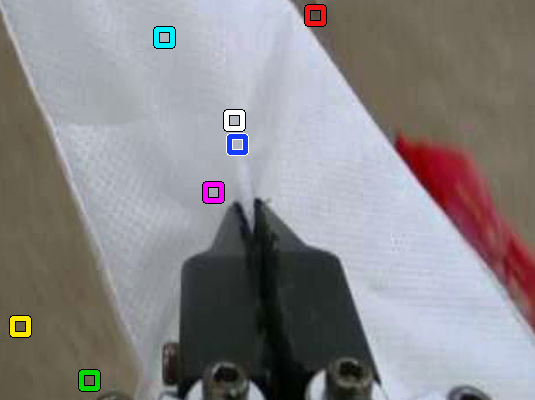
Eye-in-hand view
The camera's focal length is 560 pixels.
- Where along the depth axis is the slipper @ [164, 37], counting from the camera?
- 0.156 m.
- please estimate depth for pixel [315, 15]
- 0.687 m.
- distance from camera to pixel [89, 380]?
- 0.329 m.
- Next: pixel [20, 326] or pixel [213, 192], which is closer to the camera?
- Pixel [213, 192].
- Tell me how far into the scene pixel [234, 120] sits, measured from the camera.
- 0.159 m.
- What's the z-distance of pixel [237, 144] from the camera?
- 0.158 m.
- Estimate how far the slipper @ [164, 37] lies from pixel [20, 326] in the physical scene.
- 0.232 m.
